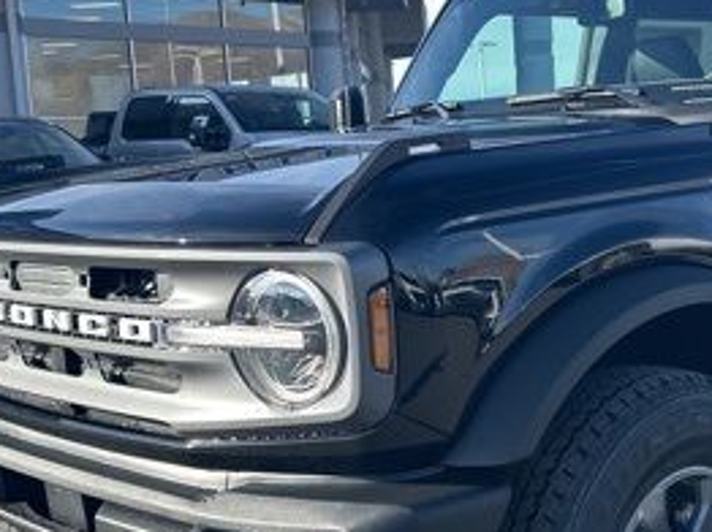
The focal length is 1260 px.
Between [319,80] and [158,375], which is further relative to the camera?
[319,80]

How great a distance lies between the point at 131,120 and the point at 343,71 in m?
9.12

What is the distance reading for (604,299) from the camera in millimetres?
2603

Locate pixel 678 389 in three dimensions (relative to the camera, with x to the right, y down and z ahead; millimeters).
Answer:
(698, 269, 2668)

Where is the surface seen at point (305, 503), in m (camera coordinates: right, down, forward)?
(-0.09, 0.44, 2.33)

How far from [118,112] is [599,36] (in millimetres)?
11906

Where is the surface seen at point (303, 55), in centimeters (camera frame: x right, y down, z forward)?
(-92, -382, 2325)

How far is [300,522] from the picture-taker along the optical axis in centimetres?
229

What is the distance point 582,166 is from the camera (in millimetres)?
2712

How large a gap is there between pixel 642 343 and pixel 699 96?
0.81m

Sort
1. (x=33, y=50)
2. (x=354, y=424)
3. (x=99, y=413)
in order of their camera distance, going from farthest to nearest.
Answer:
1. (x=33, y=50)
2. (x=99, y=413)
3. (x=354, y=424)

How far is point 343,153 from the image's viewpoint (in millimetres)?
3058

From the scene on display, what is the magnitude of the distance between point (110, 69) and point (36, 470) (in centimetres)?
1830

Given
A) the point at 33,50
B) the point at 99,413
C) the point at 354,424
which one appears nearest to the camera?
the point at 354,424

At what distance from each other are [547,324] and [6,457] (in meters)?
1.31

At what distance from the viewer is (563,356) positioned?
2482 mm

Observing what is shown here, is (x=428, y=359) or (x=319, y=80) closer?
(x=428, y=359)

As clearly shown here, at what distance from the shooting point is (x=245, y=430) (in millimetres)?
2462

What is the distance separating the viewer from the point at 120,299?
8.89 ft

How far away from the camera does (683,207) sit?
279 cm

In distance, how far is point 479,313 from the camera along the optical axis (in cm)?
243

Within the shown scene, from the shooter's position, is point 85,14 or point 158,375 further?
point 85,14

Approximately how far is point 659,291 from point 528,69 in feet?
4.75
